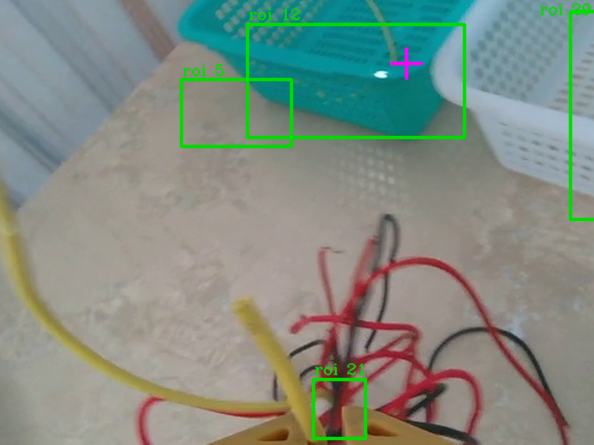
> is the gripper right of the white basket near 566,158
nope
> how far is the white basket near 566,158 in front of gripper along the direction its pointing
0.223 metres
